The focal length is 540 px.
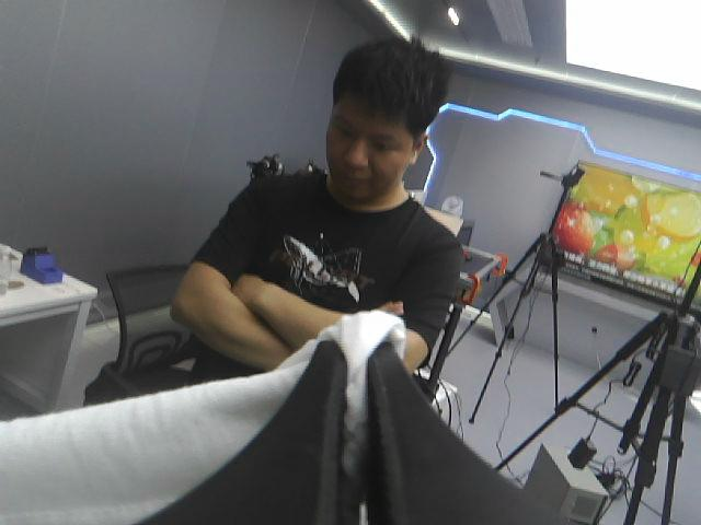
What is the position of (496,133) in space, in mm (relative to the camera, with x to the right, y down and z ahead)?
(1213, -854, 4472)

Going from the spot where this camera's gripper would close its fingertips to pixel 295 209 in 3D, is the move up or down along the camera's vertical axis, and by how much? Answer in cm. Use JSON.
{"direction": "up", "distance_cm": 8.0}

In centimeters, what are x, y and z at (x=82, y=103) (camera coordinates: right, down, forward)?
(-123.2, -62.0, 252.1)

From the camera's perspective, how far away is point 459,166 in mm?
4550

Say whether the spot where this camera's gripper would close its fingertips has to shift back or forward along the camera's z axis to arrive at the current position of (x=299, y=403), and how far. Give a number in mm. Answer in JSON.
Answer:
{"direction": "back", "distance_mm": 32}

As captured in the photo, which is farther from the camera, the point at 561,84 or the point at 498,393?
the point at 561,84

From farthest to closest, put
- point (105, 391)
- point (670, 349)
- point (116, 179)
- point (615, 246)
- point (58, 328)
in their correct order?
point (615, 246)
point (116, 179)
point (58, 328)
point (105, 391)
point (670, 349)

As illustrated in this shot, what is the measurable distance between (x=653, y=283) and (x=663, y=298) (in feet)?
0.384

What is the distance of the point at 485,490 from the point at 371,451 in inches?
1.17

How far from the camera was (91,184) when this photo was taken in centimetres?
270.6

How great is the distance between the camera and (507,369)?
3664mm

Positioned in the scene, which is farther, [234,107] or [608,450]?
[234,107]

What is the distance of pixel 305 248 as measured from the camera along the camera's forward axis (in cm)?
89.8

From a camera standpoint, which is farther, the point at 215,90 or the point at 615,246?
the point at 615,246

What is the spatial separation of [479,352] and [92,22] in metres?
3.045

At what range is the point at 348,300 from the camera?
877mm

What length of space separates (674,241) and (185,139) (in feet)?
11.138

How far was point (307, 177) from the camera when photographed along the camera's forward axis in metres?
0.957

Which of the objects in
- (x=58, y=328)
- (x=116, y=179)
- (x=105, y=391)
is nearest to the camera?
(x=105, y=391)

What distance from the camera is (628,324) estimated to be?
3839 millimetres

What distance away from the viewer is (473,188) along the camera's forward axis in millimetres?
4490

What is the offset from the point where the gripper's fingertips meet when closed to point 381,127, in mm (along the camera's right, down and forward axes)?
(44, -188, 645)

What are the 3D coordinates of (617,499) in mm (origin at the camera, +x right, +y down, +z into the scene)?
(1138, 1116, 2321)

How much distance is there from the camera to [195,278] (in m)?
0.871

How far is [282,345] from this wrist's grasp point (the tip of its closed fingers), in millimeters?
705

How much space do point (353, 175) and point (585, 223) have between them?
12.348 feet

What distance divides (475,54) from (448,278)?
13.184ft
